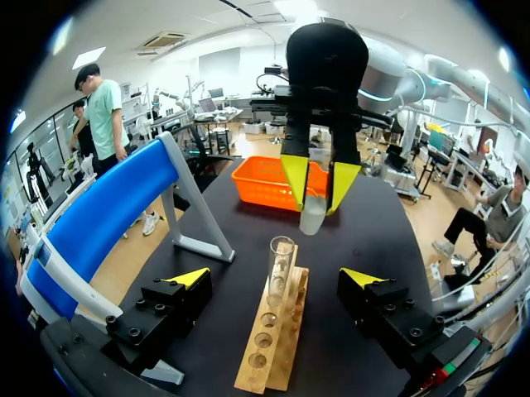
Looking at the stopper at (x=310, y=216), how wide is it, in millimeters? 17 mm
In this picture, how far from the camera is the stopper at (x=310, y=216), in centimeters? 12.1 cm
